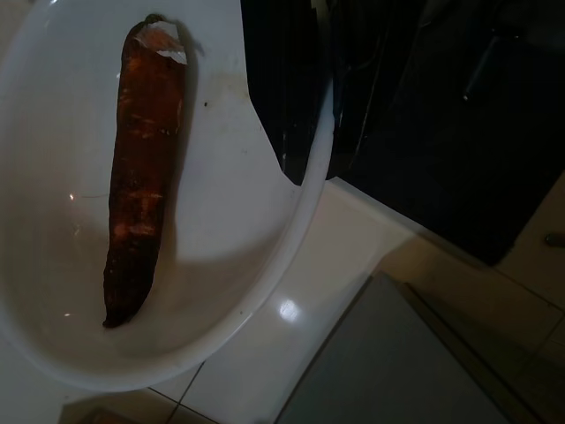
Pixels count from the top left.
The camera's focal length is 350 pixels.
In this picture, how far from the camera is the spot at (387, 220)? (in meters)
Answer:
The spot at (387, 220) sits about 0.709 m away.
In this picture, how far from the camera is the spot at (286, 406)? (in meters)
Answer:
The spot at (286, 406) sits about 0.796 m away.
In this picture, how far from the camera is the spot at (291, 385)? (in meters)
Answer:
The spot at (291, 385) sits about 0.797 m away.
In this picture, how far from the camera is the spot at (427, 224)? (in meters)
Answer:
The spot at (427, 224) sits about 0.718 m away.
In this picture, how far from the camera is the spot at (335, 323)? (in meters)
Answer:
The spot at (335, 323) sits about 0.763 m away.
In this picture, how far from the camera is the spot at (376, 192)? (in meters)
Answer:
The spot at (376, 192) sits about 0.694 m away.
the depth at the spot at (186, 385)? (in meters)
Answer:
Close to 0.795 m.
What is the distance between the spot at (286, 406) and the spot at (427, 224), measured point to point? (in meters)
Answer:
It's about 0.515 m.
